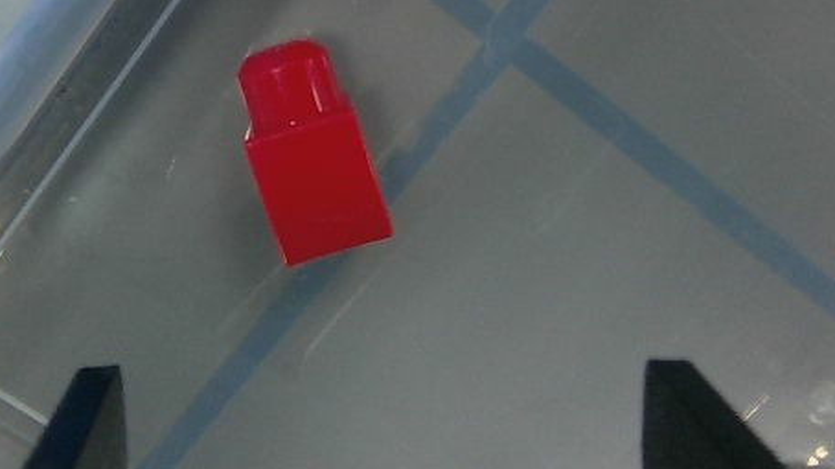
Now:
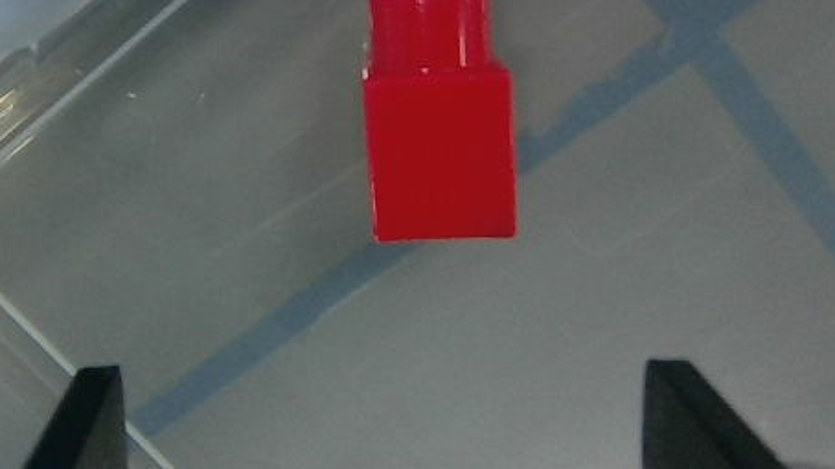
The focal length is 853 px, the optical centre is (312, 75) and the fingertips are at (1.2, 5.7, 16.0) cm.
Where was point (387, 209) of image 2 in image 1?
[289, 240]
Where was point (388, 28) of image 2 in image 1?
[257, 97]
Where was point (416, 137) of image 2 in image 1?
[296, 177]
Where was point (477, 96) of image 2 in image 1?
[334, 134]
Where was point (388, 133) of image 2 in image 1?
[274, 179]
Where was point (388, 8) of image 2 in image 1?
[253, 81]
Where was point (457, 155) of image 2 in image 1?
[331, 183]
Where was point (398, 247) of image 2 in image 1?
[310, 267]
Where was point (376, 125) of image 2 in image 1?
[263, 176]
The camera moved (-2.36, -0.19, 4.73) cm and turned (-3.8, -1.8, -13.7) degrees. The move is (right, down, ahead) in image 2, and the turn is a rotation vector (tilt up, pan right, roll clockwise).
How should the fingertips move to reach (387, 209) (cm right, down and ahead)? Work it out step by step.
Same point in image 1: (289, 240)
Lens distortion: small
With the camera's turn undone = (289, 240) rotated by (3.8, 1.8, 13.7) degrees = (284, 176)
Parallax in x = 284 - 387 = -103 px
Pixels from centre = 284 - 312 = -28 px
Depth = (focal length × move right - pixels from centre × move ahead) / parallax = (853 × (-2.36) - (-28) × 4.73) / (-103) = (-2013.08 - (-132.44)) / (-103) = -1880.64 / (-103) = 18.3 cm
Right of the camera = (x - centre x) × depth / focal length = (387 - 312) × 18.3 / 853 = 1.6 cm
Down from the camera = (y - centre y) × depth / focal length = (209 - 75) × 18.3 / 853 = 2.9 cm
Offset = (right, down, depth) - fingertips = (1.6, 2.9, 18.3) - (1.2, 5.7, 16.0) = (0.4, -2.8, 2.3) cm
Between the fingers? no
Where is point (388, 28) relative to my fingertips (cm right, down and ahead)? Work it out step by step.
Same point in image 1: (257, 97)
Lens distortion: small
With the camera's turn undone = (257, 97) rotated by (3.8, 1.8, 13.7) degrees = (287, 30)
Parallax in x = 287 - 388 = -101 px
Pixels from centre = 287 - 312 = -25 px
Depth = (focal length × move right - pixels from centre × move ahead) / parallax = (853 × (-2.36) - (-25) × 4.73) / (-101) = (-2013.08 - (-118.25)) / (-101) = -1894.83 / (-101) = 18.8 cm
Right of the camera = (x - centre x) × depth / focal length = (388 - 312) × 18.8 / 853 = 1.7 cm
Down from the camera = (y - centre y) × depth / focal length = (28 - 75) × 18.8 / 853 = -1.0 cm
Offset = (right, down, depth) - fingertips = (1.7, -1.0, 18.8) - (1.2, 5.7, 16.0) = (0.5, -6.7, 2.8) cm
Between the fingers? no
